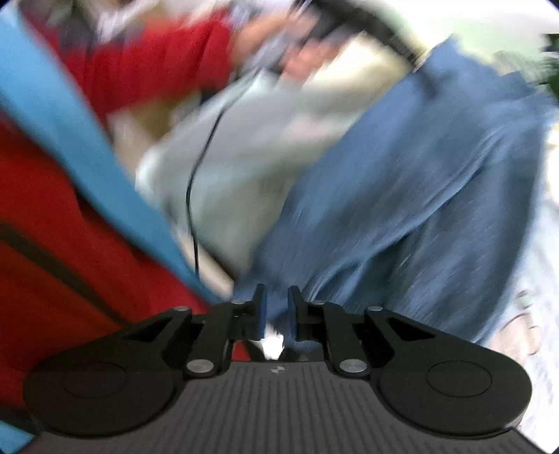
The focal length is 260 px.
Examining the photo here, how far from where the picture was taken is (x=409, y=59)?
0.644ft

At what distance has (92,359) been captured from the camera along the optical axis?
46mm

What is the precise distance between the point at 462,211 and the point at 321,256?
5.26 inches

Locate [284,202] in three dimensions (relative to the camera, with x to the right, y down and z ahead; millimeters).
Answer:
(6, -24, 257)

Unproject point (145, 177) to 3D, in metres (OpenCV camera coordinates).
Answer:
(-0.201, -0.074, 0.352)

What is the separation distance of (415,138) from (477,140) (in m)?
0.070

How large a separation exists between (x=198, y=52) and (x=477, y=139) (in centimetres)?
32.2

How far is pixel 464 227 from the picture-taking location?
180mm

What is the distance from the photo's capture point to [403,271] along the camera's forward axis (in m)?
0.185

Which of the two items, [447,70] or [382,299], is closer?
[382,299]

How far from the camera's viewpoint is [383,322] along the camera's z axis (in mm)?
76

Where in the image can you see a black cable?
[189,190]

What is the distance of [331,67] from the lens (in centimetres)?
36.5

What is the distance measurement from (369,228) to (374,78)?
27.1cm

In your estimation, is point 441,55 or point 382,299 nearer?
point 382,299

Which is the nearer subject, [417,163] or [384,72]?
[417,163]

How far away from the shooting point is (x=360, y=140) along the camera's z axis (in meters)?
0.239

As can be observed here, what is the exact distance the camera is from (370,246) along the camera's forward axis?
0.189 metres
